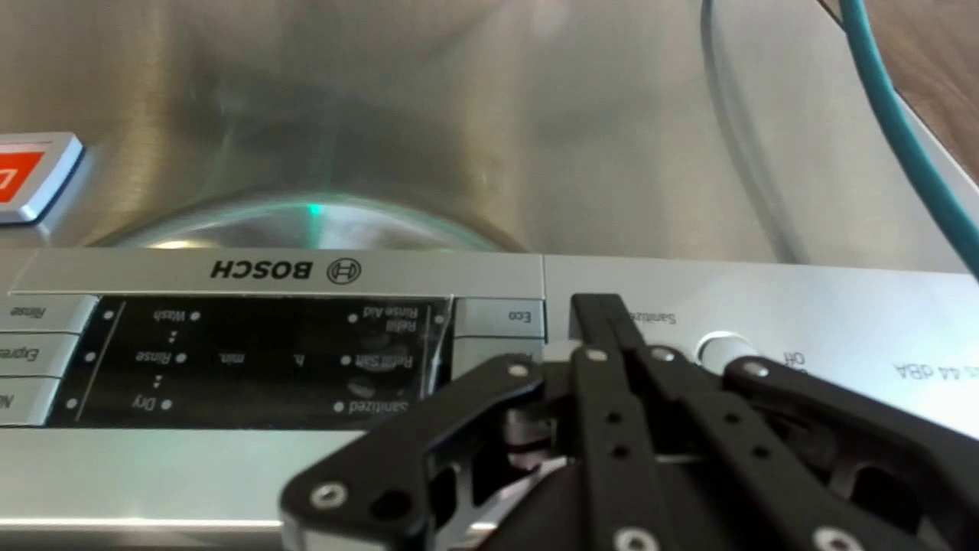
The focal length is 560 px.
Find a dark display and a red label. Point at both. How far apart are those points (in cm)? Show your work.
Dark display: at (235, 362), depth: about 17.7 cm
Red label: at (18, 163), depth: about 24.2 cm
Difference in the image plane: about 14.5 cm
Depth difference = 24.2 - 17.7 = 6.5 cm
Straight-line distance = sqrt(difference in the image plane^2 + depth difference^2) = sqrt(14.5^2 + 6.5^2) = 15.9 cm
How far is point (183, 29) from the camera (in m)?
0.35
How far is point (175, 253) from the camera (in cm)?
19.9
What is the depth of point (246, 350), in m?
0.18
